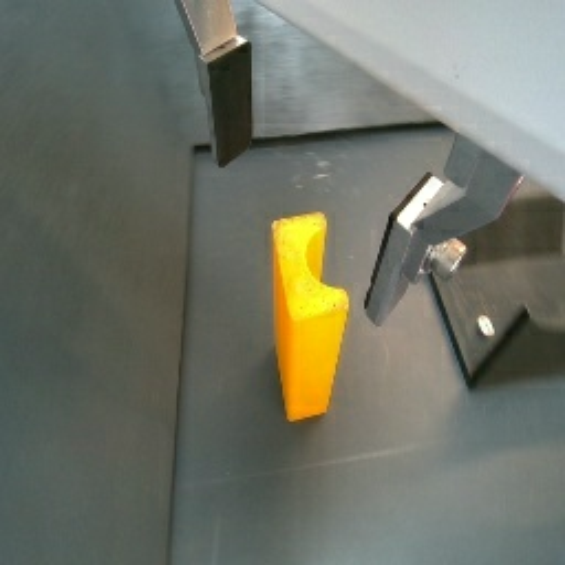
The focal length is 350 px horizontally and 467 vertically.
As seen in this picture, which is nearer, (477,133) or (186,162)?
(477,133)

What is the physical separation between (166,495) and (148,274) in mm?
116

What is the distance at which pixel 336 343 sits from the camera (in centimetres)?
18.1

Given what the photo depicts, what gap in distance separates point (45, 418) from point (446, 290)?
0.28 metres

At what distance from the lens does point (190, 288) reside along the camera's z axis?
0.29 metres

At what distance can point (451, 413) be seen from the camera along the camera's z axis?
24.1cm

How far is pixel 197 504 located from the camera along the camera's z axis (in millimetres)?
216

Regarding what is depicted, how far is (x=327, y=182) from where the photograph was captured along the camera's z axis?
1.140 ft

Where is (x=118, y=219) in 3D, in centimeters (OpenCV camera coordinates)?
(-11.5, -3.6, 25.1)

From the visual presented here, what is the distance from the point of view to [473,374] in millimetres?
241

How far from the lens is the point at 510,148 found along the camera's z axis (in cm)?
6.2

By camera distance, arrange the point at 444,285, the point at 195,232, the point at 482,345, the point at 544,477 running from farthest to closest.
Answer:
the point at 195,232 > the point at 444,285 > the point at 482,345 > the point at 544,477

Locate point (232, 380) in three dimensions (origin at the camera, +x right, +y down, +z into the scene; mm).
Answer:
(-31, 53, 253)

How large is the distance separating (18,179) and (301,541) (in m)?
0.23

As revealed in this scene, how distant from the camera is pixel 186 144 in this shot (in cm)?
35.3

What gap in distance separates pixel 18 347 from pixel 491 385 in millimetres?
296

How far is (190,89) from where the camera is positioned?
355 mm

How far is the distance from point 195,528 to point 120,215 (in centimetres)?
17.0

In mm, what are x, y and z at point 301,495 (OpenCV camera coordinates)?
(16, 100, 218)

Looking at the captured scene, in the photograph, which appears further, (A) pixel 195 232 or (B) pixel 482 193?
(A) pixel 195 232

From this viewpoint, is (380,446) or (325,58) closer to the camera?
(380,446)

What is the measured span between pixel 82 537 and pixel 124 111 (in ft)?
0.81

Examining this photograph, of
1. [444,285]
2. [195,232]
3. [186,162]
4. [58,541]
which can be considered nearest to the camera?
[58,541]
